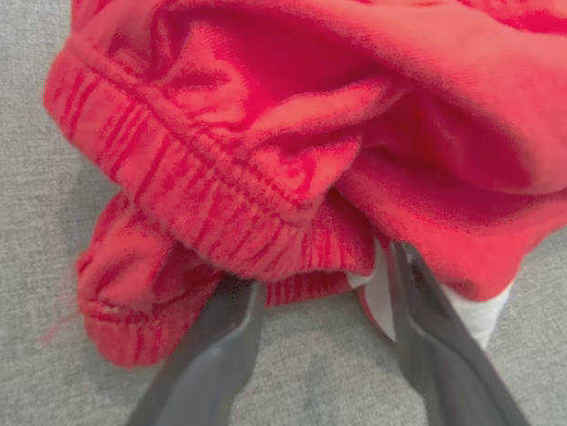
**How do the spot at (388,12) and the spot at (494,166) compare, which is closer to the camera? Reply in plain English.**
The spot at (388,12), by the look of it.

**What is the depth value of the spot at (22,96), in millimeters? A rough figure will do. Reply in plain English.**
The camera is 156 millimeters from the spot at (22,96).

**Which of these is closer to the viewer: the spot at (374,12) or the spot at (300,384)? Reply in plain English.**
The spot at (374,12), by the look of it.

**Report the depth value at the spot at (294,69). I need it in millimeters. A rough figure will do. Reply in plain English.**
Roughly 81 millimeters.

